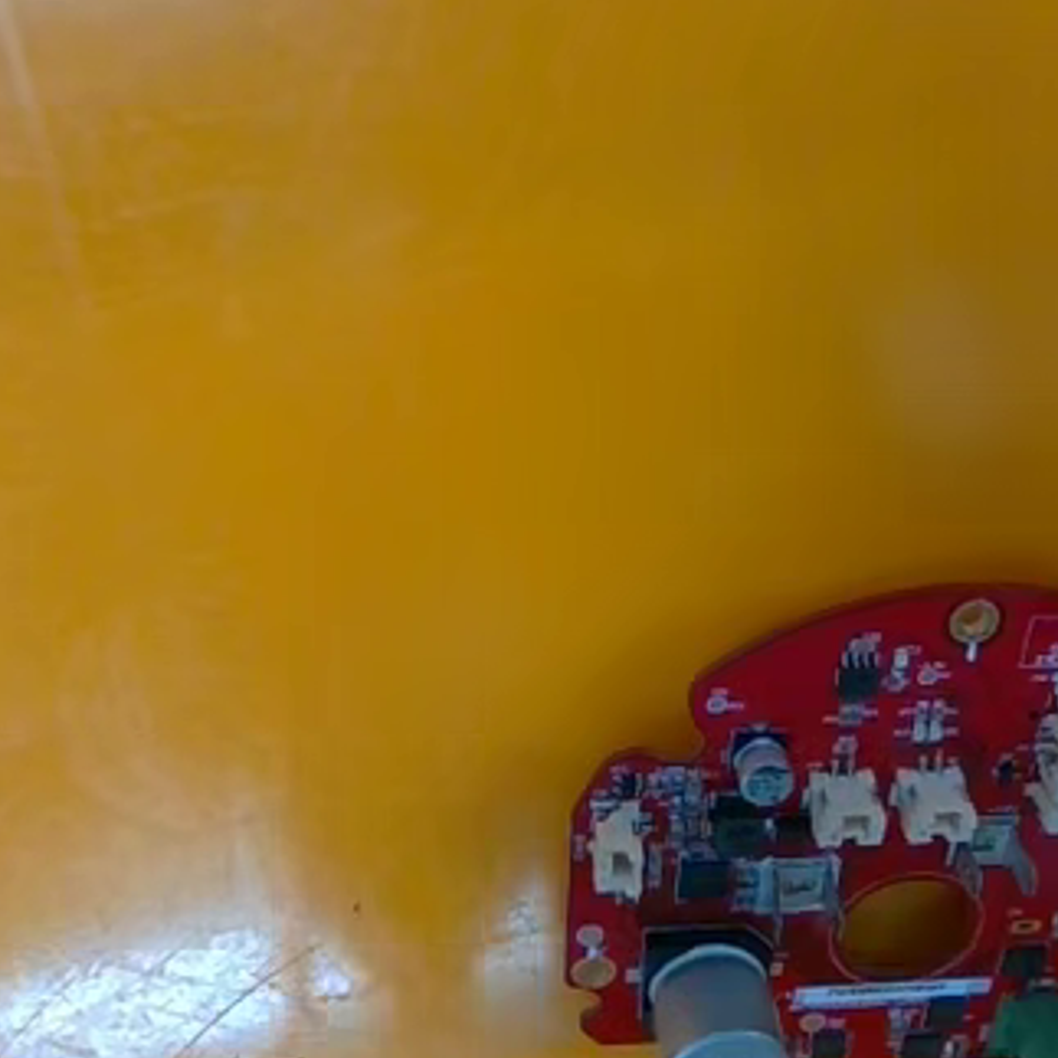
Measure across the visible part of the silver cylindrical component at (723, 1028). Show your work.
Real size ≈ 1.5 cm
Endpoints: (660, 1040), (776, 1019)
Apparent size = √((776 − 660)² + (1040 − 1019)²) = 118 px
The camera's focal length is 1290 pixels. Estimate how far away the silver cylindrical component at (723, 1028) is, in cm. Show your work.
Depth = focal length × real size ÷ apparent size = 1290 × 1.5 ÷ 118 = 16.4 cm
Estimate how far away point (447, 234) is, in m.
0.144
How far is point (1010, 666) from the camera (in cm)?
15.4
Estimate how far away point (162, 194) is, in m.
0.139
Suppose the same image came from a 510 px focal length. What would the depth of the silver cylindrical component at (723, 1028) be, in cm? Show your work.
Depth = focal length × real size ÷ apparent size = 510 × 1.5 ÷ 118 = 6.5 cm
